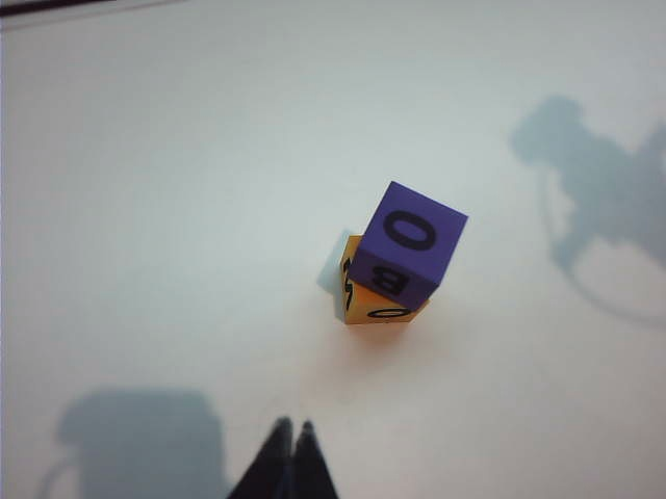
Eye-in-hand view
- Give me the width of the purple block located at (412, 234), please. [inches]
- Maybe 2.0 inches.
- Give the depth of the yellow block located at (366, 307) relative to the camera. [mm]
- 315 millimetres.
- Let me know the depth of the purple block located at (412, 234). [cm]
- Looks like 27.6 centimetres.
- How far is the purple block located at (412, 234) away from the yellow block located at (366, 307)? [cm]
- Straight line: 6.6 centimetres.
